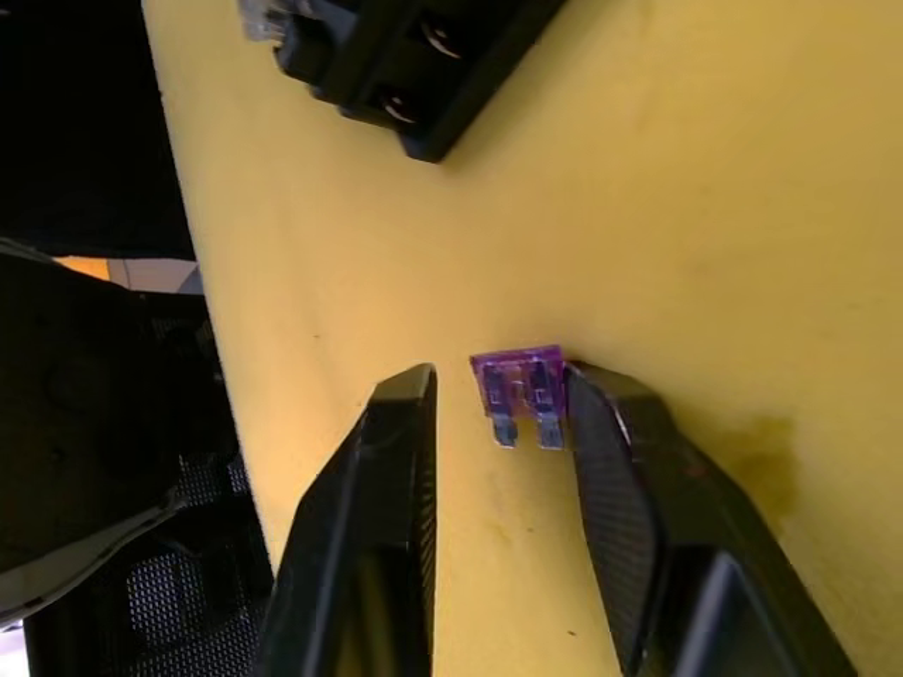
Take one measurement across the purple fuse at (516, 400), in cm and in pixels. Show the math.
Actual size ≈ 1.5 cm
Edges: (484, 404), (564, 396)
Apparent size = √((564 - 484)² + (404 - 396)²) = 80 px
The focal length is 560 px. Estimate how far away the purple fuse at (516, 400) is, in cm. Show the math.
Distance = focal length · actual size / apparent size = 560 · 1.5 / 80 = 10.5 cm
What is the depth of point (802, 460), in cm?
7.2
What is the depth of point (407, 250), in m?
0.123
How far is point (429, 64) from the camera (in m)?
0.099
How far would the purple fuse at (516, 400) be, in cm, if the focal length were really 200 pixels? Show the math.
Distance = focal length · actual size / apparent size = 200 · 1.5 / 80 = 3.8 cm
